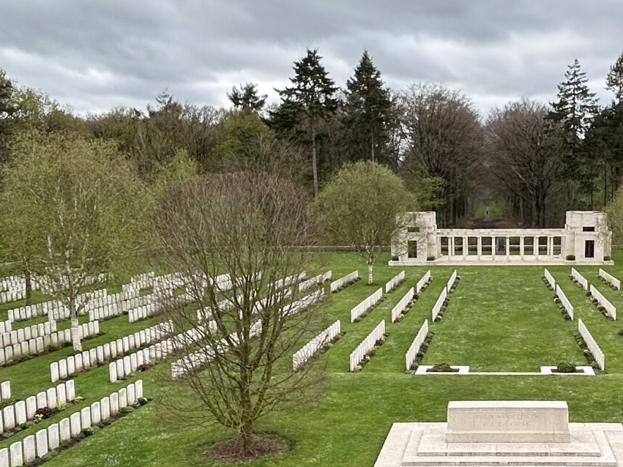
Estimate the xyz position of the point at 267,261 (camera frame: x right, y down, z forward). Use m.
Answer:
(-0.72, 0.70, 15.40)

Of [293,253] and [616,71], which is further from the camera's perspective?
[616,71]

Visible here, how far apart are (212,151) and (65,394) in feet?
164

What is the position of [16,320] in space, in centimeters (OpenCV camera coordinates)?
(-1301, 442, 3521)

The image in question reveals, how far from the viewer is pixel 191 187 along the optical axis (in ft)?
53.1

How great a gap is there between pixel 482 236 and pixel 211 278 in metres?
43.6

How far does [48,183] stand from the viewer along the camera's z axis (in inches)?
1227

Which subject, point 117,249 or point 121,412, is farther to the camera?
point 117,249

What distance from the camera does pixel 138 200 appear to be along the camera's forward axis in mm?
36588

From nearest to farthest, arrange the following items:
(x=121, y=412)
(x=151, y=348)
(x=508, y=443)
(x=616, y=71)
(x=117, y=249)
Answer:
(x=508, y=443) → (x=121, y=412) → (x=151, y=348) → (x=117, y=249) → (x=616, y=71)

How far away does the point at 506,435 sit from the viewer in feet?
44.9

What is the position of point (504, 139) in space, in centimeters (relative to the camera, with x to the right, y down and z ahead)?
(2245, -1061, 7223)

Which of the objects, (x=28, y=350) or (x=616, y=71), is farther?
(x=616, y=71)

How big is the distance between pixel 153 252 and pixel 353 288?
26787mm

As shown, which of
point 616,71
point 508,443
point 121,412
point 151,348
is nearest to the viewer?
point 508,443

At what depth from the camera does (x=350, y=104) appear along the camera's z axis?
68.7m

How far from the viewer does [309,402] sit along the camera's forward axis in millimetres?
16236

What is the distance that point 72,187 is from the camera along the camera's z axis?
31408 mm

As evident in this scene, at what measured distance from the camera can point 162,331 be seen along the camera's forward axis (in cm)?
2675

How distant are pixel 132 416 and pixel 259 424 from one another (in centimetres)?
381

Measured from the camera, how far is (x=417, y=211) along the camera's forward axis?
5812 cm

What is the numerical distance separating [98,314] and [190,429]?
19.2 meters

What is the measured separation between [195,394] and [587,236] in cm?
4456
